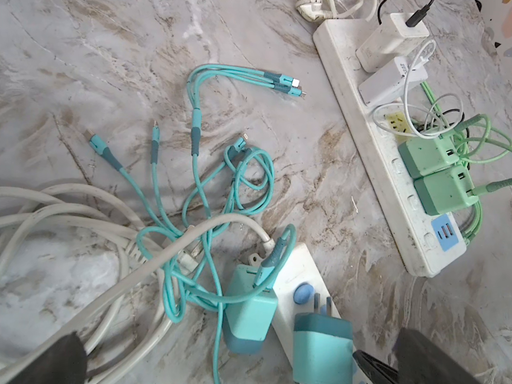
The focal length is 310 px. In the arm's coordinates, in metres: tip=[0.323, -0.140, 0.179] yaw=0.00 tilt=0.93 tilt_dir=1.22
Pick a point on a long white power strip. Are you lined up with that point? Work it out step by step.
Long white power strip: at (430, 242)
Spot straight below the gripper: (151, 323)
Offset right in the picture ~ 0.287 m
Offset up in the picture ~ 0.070 m
Picture right, in the arm's axes = (cos(yaw), sin(yaw)) = (cos(0.00), sin(0.00)) = (1.000, 0.000)
Picture up, in the arm's axes = (-sin(yaw), cos(yaw)) = (0.000, 1.000)
Move = offset right * picture right + offset up * picture up = 0.287 * (1.000, 0.000) + 0.070 * (0.000, 1.000) = (0.287, 0.070) m
Goal = tip + move = (0.323, -0.140) + (0.287, 0.070) = (0.610, -0.070) m
Length of the move = sqrt(0.287**2 + 0.070**2) = 0.295 m
Lined up (within 0.02 m)? 0.295 >= 0.02, so no
